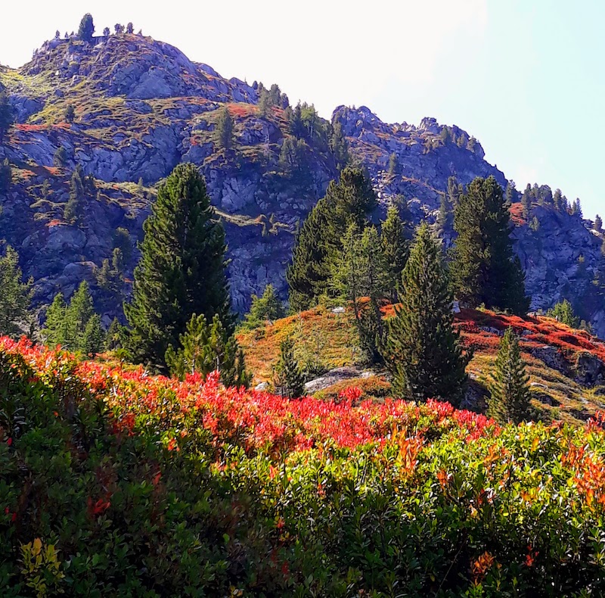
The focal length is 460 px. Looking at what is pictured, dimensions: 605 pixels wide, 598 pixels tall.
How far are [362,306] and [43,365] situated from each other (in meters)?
31.0

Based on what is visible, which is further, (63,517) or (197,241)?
(197,241)

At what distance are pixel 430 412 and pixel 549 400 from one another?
21601 millimetres

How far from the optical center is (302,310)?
4597 cm

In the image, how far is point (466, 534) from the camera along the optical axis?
4.27 meters

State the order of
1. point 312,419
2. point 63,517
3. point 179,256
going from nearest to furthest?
1. point 63,517
2. point 312,419
3. point 179,256

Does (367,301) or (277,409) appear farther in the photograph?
(367,301)

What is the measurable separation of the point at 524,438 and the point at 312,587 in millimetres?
3838

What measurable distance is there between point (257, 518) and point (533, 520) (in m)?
2.46

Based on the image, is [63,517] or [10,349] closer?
[63,517]

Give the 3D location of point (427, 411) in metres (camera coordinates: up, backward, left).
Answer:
(-1.90, -7.75, -2.11)

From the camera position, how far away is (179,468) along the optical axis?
462 cm

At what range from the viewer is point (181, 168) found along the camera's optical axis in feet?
90.1

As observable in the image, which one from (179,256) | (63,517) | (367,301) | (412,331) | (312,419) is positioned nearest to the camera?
(63,517)

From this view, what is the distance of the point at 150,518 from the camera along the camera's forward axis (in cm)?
336

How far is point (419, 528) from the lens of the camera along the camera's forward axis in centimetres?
409

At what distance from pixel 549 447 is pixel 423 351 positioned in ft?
50.4

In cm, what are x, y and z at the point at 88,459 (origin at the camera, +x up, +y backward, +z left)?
(-135, -388, 181)

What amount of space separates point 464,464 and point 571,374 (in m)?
32.5

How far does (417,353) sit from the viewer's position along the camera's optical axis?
69.4 feet

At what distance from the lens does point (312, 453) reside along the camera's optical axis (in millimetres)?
5398

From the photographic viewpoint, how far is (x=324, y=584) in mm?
3340

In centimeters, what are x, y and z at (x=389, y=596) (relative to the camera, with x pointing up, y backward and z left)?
(-230, -355, -68)
